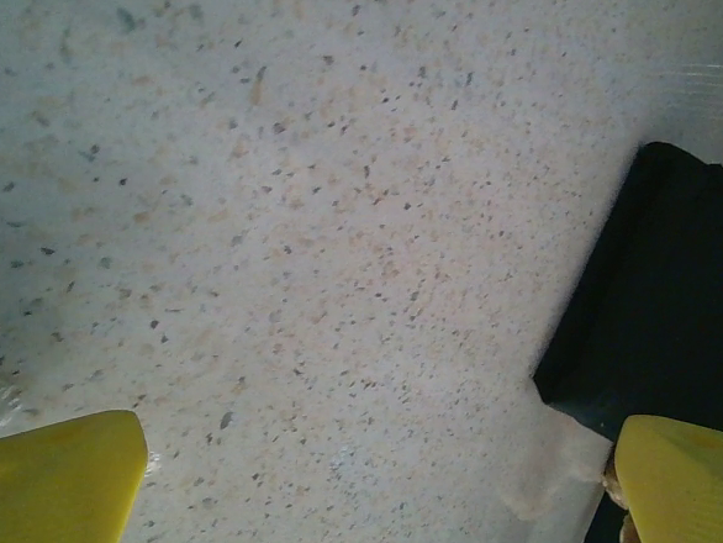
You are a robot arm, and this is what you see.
- Please identify which of pixel (652, 199) and pixel (35, 389) is nearest the camera.
= pixel (35, 389)
- Where along the depth axis is pixel (448, 268), counting from the camera? Answer in inches. Digits only.
= 8.0
- Compute the depth of pixel (274, 415) in camera coordinates. Answer in inches. Digits only.
= 6.1
- How far away from the viewer does pixel (527, 470) sit? Answer in inches. Digits only.
= 14.8
